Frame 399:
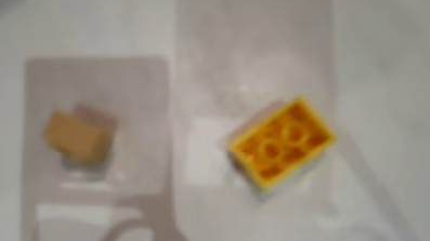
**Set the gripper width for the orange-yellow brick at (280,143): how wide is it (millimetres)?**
~16 mm.

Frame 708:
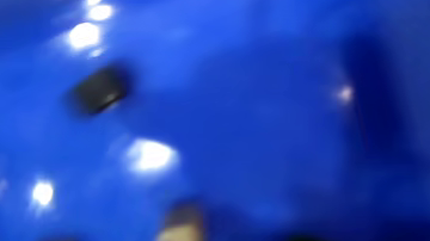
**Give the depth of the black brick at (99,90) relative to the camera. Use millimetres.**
~148 mm.

